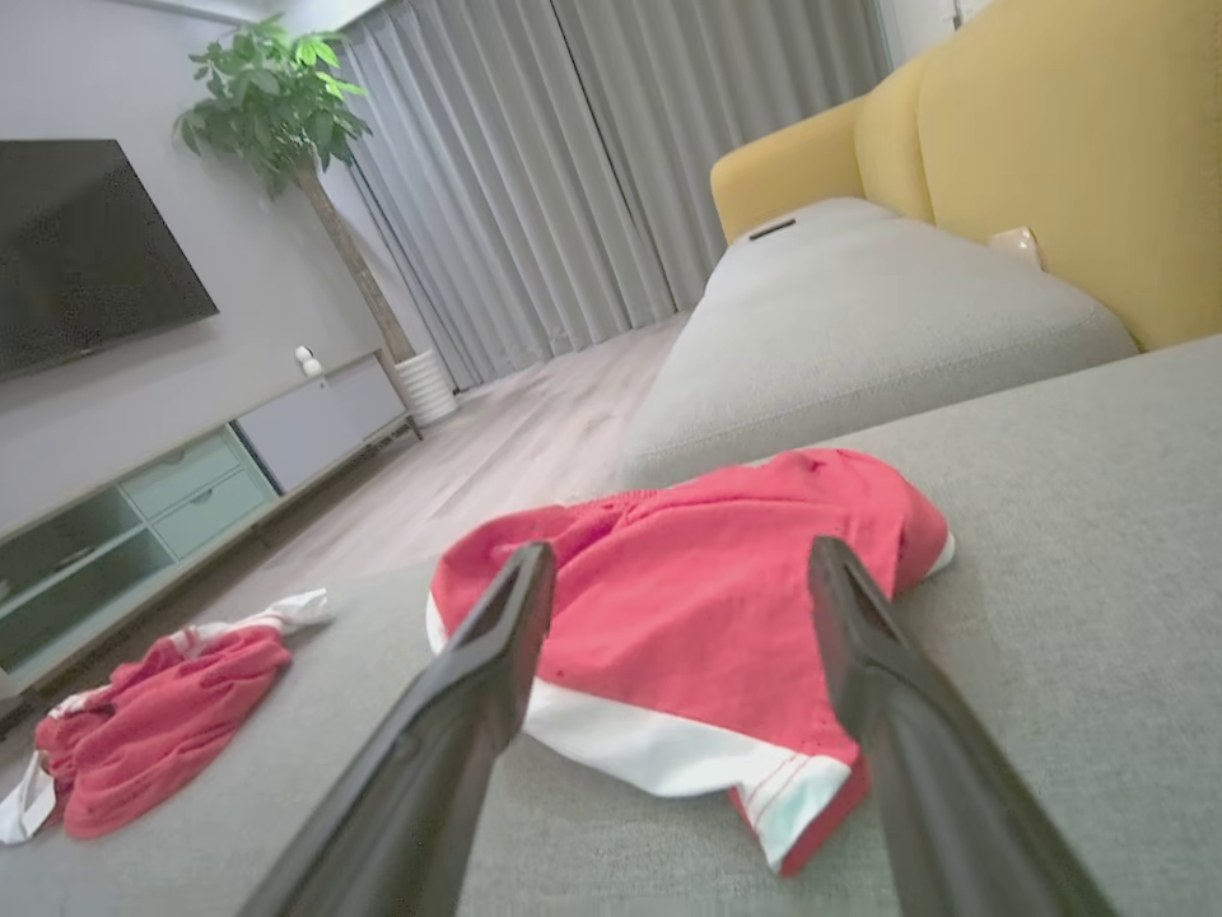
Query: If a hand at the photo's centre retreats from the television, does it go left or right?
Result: right
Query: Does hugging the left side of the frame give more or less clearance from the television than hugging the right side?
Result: less
